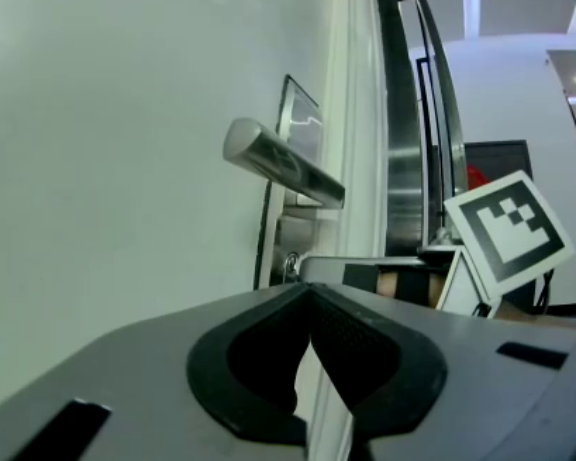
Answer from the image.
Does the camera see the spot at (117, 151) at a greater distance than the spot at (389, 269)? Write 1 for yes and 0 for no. 0
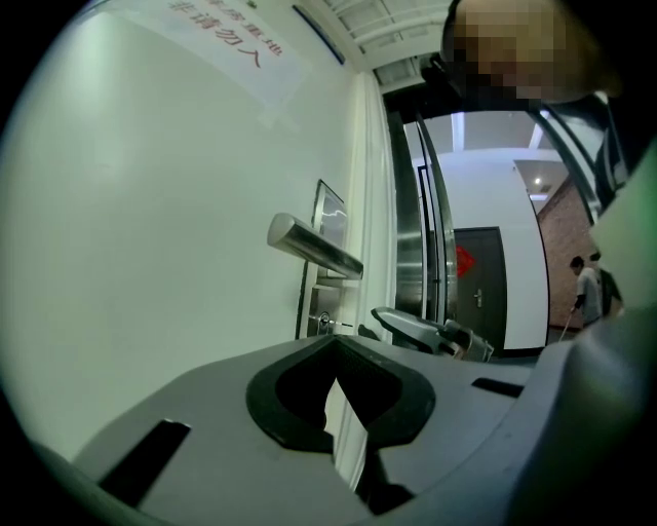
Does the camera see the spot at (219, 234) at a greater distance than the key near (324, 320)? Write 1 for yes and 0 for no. 0
